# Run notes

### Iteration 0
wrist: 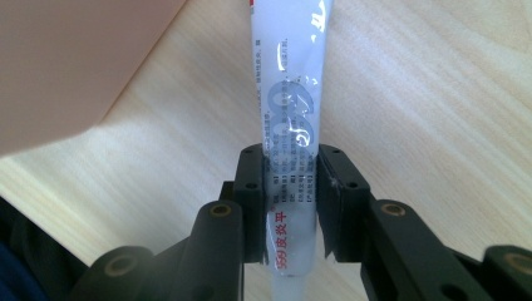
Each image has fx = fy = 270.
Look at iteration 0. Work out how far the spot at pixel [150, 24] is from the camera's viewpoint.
0.118 m

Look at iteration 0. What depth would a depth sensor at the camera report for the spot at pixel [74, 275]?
0.242 m


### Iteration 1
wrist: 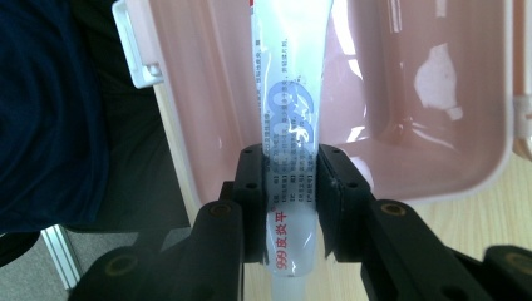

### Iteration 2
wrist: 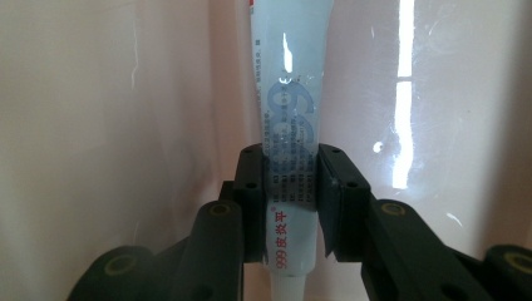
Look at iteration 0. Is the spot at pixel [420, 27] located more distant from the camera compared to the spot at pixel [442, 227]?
no

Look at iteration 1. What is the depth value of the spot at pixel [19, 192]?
0.315 m


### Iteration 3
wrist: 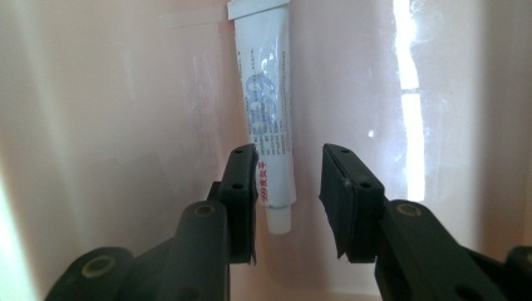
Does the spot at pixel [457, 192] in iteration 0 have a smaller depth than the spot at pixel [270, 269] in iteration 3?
yes

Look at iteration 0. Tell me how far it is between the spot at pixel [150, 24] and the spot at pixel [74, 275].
0.241 m

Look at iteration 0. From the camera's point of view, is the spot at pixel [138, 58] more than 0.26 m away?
no

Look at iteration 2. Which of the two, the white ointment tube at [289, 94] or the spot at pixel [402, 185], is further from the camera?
the spot at pixel [402, 185]

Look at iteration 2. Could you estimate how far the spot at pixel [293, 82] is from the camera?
0.088 m

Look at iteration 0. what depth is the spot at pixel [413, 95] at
0.126 m

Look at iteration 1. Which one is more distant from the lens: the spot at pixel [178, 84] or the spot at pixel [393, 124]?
the spot at pixel [393, 124]

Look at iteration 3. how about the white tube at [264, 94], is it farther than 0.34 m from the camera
no

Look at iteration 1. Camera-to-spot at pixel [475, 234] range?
0.281 m

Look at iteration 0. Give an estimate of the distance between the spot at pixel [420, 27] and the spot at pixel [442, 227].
0.100 m

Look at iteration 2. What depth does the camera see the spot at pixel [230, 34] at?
0.145 m

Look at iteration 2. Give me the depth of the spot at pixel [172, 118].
0.166 m

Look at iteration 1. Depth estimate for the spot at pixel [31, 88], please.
0.283 m

